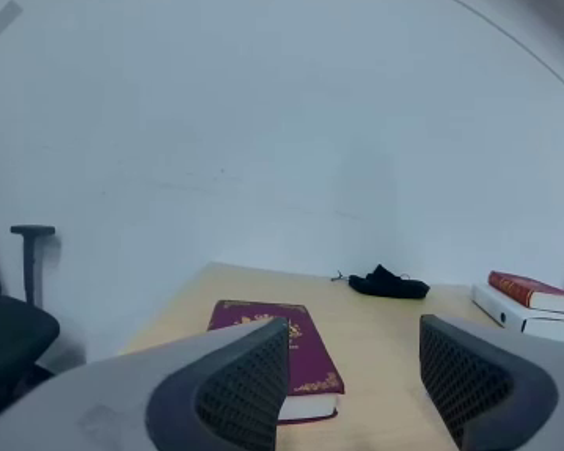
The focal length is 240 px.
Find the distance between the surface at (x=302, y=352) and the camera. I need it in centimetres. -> That's 29.0 cm.
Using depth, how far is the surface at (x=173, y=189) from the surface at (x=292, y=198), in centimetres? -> Straight line: 37.0 cm.
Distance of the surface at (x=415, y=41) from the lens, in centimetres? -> Somewhere near 66.6 cm.
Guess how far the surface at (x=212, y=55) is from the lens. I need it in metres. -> Close to 0.688 m.
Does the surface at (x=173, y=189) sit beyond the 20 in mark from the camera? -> yes
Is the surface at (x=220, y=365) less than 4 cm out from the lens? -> no
